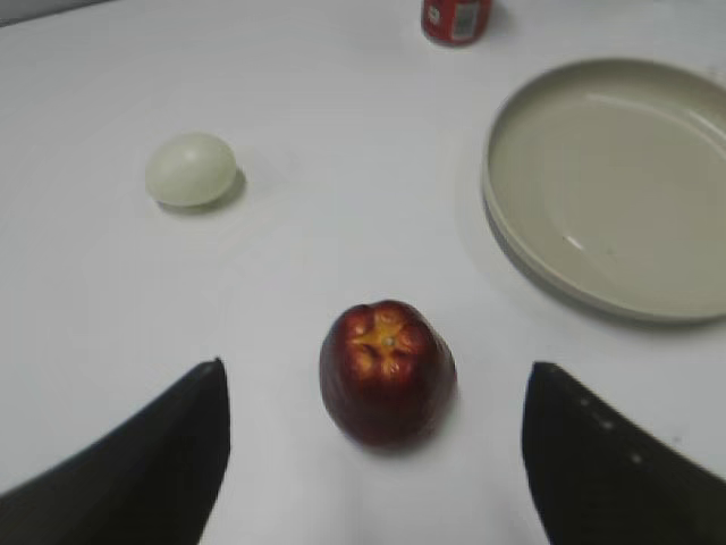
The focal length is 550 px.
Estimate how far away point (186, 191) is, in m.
0.362
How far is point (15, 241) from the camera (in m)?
0.355
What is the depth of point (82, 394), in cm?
31.3
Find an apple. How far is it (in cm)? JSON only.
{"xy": [386, 370], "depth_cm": 24.7}
